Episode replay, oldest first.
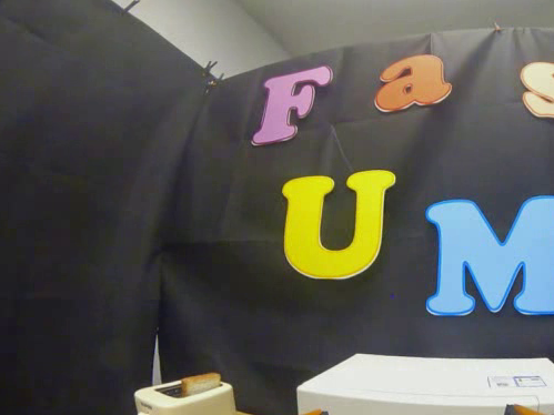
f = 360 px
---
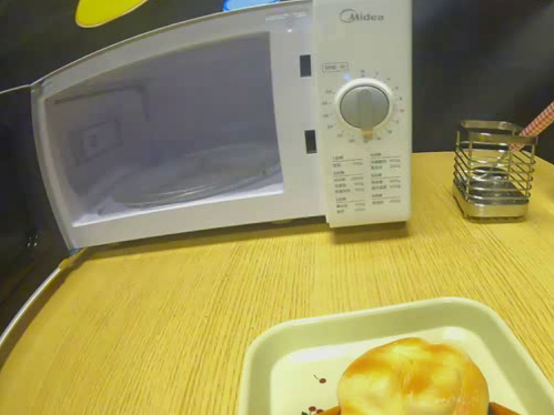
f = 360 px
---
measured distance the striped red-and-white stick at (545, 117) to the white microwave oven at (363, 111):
6.1 inches.
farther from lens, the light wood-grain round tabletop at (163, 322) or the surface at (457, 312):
The light wood-grain round tabletop at (163, 322).
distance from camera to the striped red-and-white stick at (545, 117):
9.4 inches.
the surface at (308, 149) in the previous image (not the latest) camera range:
41.6 inches.
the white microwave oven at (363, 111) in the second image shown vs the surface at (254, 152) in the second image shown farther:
The surface at (254, 152) in the second image shown.
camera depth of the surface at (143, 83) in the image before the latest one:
46.3 inches.
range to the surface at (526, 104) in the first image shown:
29.5 inches.
